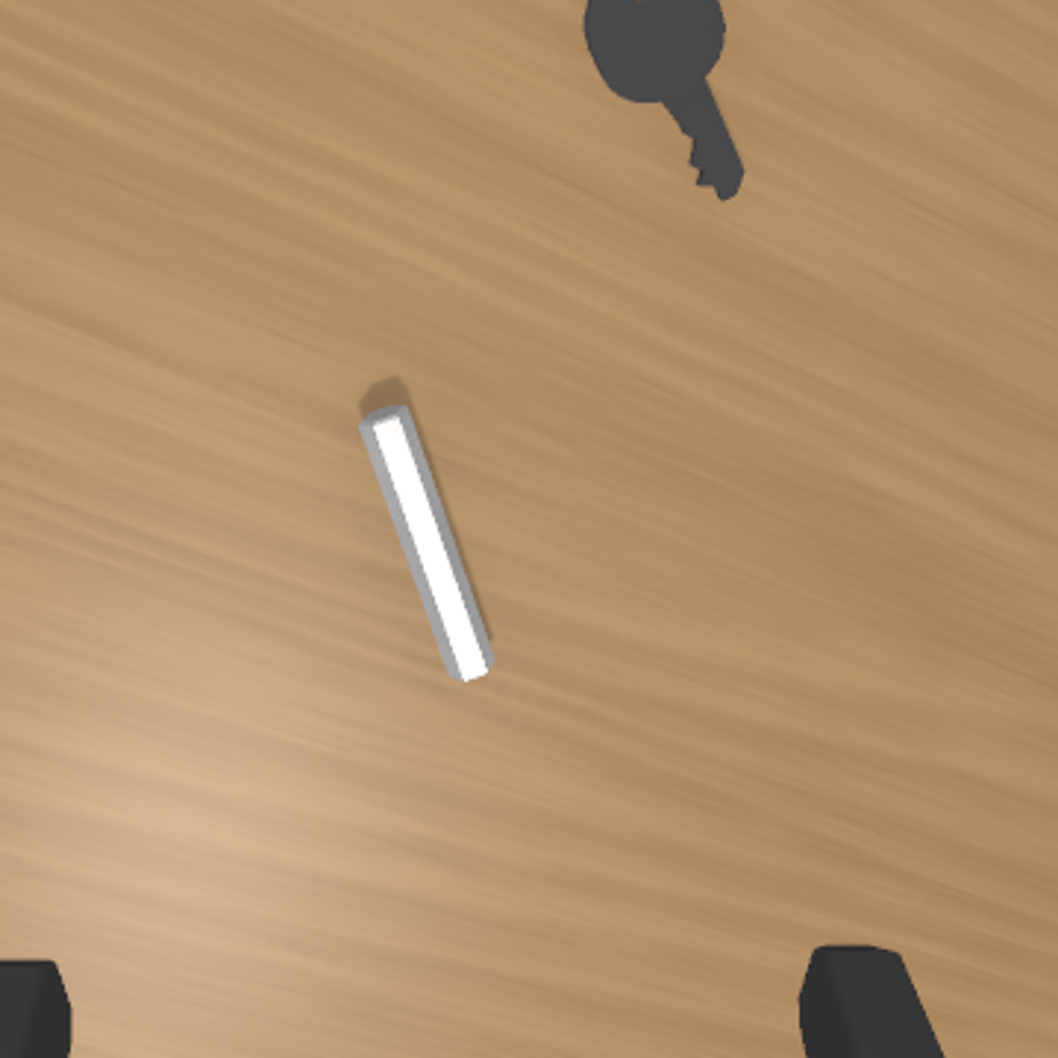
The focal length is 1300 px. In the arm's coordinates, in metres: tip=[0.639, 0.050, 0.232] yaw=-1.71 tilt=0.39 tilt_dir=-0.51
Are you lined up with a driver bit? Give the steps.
Driver bit: pixel (427, 542)
Going straight down, the gripper lands at: (314, 480)
Offset right in the picture ≈ 0.020 m
Offset up in the picture ≈ -0.011 m
Picture right, in the arm's axes = (cos(yaw), sin(yaw)) = (cos(-1.71), sin(-1.71)) = (-0.139, -0.990)
Picture up, in the arm's axes = (-sin(yaw), cos(yaw)) = (0.990, -0.139)
Move = offset right × picture right + offset up × picture up = 0.020 × (-0.139, -0.990) + (-0.011) × (0.990, -0.139) = (-0.014, -0.018) m
Goal = tip + move = (0.639, 0.050) + (-0.014, -0.018) = (0.625, 0.032) m
Distance to move = √((-0.014)² + (-0.018)²) = 0.023 m
Lined up (within 0.02 m)? 0.023 ≥ 0.02, so no
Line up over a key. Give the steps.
Key: pixel (668, 72)
Going straight down, the gripper lands at: (314, 480)
Offset right in the picture ≈ 0.065 m
Offset up in the picture ≈ 0.071 m
Picture right, in the arm's axes = (cos(yaw), sin(yaw)) = (cos(-1.71), sin(-1.71)) = (-0.139, -0.990)
Picture up, in the arm's axes = (-sin(yaw), cos(yaw)) = (0.990, -0.139)
Move = offset right × picture right + offset up × picture up = 0.065 × (-0.139, -0.990) + 0.071 × (0.990, -0.139) = (0.061, -0.074) m
Goal = tip + move = (0.639, 0.050) + (0.061, -0.074) = (0.700, -0.024) m
Distance to move = √(0.061² + (-0.074)²) = 0.096 m
Lined up before moving (within 0.02 m)? 0.096 ≥ 0.02, so no
